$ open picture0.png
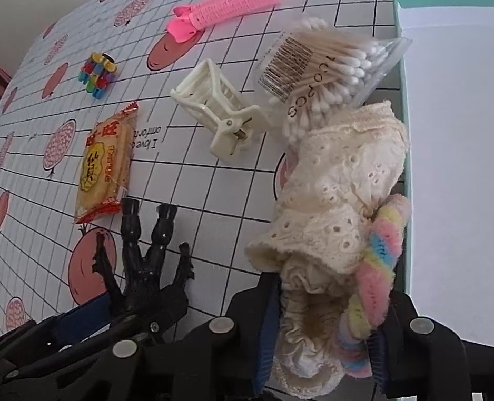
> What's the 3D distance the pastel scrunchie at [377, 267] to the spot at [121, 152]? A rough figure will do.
8 inches
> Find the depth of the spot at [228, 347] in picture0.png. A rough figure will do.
3 inches
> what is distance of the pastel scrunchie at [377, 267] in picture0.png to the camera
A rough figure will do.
3 inches
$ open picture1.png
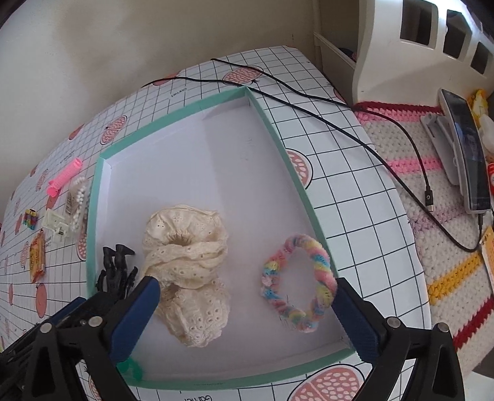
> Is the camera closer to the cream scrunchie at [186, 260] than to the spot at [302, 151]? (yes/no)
Yes
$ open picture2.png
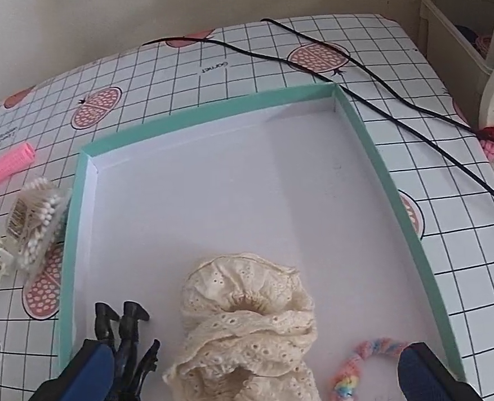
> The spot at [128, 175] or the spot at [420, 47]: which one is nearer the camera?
The spot at [128, 175]
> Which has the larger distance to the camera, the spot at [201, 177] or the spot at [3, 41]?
The spot at [3, 41]
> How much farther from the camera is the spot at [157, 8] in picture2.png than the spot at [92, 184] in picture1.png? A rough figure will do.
10 inches
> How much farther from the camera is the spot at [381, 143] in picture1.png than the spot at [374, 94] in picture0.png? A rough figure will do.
1 inch
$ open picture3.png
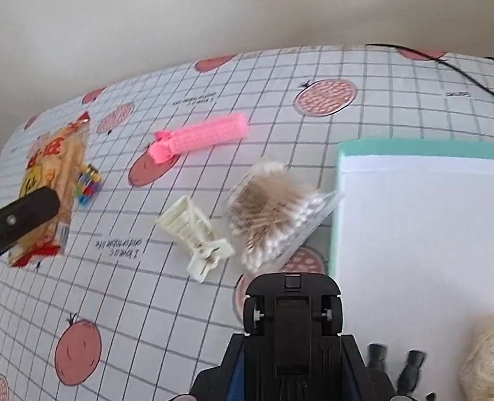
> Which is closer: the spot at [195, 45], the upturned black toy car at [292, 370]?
The upturned black toy car at [292, 370]
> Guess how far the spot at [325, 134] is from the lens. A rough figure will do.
12 inches
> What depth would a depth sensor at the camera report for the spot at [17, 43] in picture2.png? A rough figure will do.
18 inches
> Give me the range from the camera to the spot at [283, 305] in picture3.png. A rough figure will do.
4 inches
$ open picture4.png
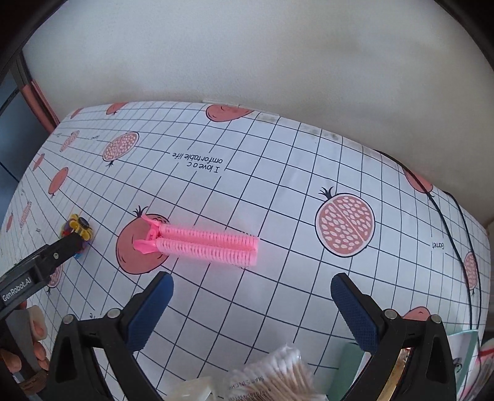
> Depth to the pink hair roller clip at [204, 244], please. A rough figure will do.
6 inches
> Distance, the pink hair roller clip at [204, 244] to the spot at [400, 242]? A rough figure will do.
8 inches
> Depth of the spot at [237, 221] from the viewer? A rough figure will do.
7 inches
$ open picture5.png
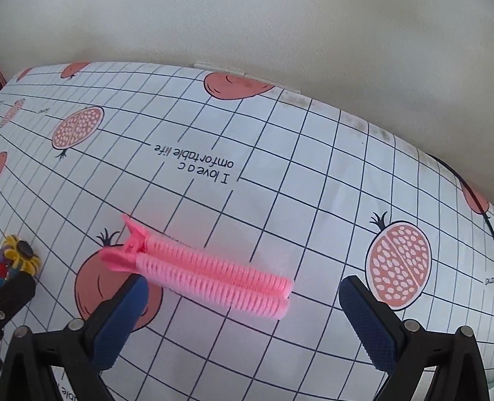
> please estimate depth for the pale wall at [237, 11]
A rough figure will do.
8 inches
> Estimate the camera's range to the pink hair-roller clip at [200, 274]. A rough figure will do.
5 inches
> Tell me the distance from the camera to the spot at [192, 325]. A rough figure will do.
5 inches
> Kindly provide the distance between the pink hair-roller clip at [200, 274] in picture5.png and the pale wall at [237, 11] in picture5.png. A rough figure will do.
11 inches
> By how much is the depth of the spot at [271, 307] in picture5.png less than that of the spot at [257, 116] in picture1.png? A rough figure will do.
5 inches
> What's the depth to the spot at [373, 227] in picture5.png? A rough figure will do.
6 inches
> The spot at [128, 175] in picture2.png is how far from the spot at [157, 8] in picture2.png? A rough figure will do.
13 inches
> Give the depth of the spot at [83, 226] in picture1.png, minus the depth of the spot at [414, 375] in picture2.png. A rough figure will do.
5 inches
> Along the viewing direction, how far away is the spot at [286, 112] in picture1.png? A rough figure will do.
9 inches
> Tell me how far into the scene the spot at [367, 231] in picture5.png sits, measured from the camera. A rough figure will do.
6 inches
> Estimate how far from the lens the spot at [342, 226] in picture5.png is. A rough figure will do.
6 inches
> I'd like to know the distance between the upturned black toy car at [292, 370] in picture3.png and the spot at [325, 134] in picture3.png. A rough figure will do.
10 inches
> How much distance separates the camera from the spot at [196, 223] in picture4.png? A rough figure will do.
7 inches
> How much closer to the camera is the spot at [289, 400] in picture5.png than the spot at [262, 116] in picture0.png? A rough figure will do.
3 inches
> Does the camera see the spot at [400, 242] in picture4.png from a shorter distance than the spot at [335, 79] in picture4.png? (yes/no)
Yes
